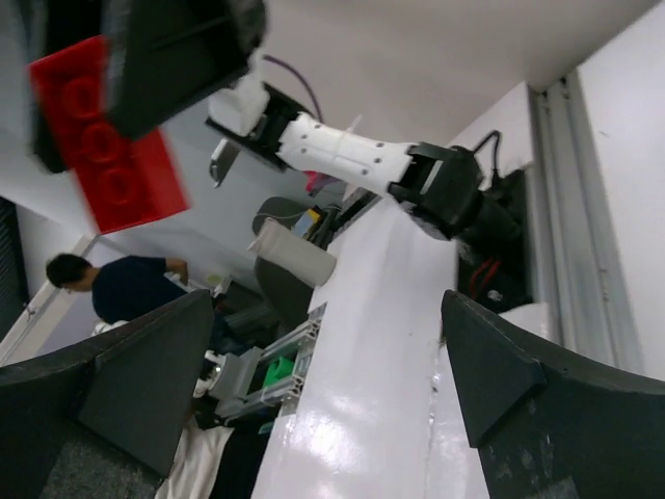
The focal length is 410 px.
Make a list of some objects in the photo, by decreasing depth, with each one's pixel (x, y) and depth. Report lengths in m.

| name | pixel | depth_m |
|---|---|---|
| dark office chair | [289, 296] | 2.019 |
| green plastic object | [282, 368] | 0.874 |

